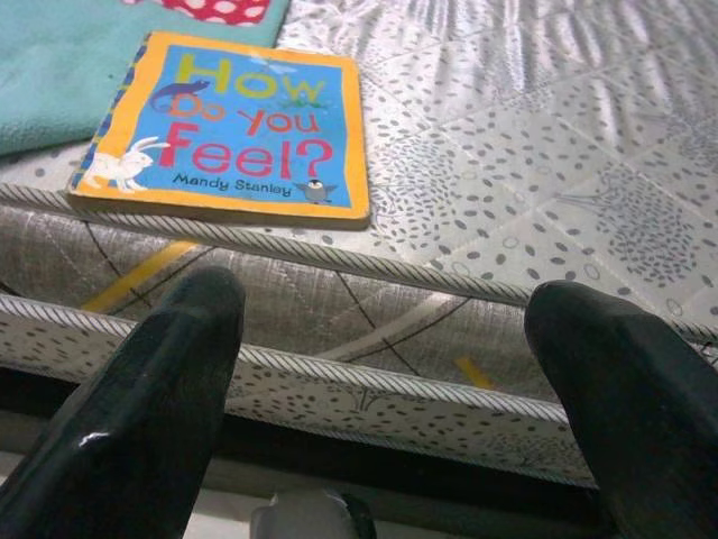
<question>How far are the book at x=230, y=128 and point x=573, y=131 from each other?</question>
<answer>about 10.5 in</answer>
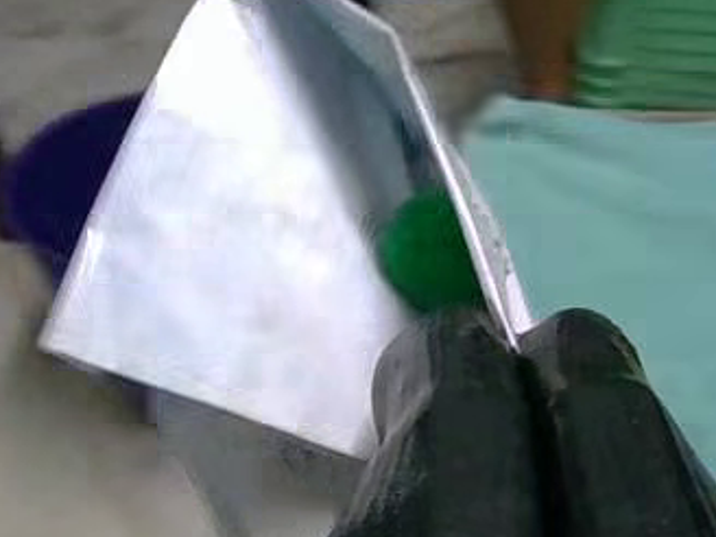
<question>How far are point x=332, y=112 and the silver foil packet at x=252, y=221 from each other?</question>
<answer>about 0.8 in</answer>
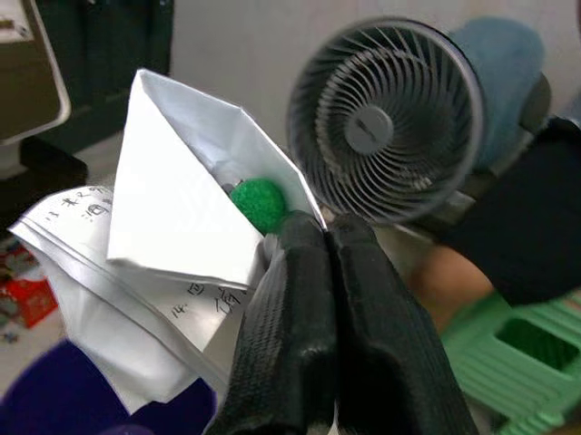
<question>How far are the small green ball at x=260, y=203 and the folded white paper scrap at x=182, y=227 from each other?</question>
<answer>about 1.1 in</answer>
